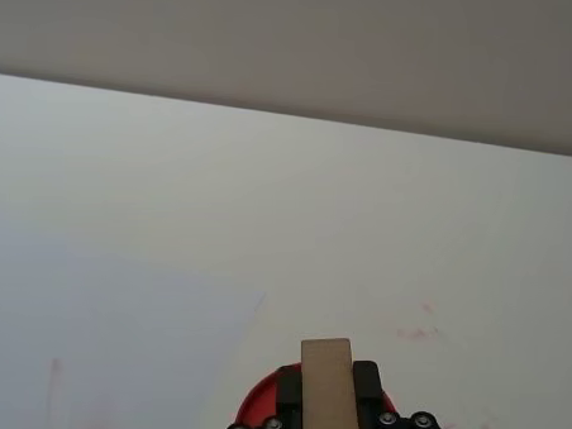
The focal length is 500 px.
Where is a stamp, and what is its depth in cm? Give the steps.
Pixel: (327, 411)
Endpoints: (303, 410), (356, 409)
Apparent size = √((356 - 303)² + (410 - 409)²) = 53 px
Real size ≈ 1.6 cm
Distance = focal length × real size / apparent size = 500 × 1.6 / 53 = 15.1 cm
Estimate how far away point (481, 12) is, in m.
0.312
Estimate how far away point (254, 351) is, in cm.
23.0
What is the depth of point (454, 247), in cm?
28.0
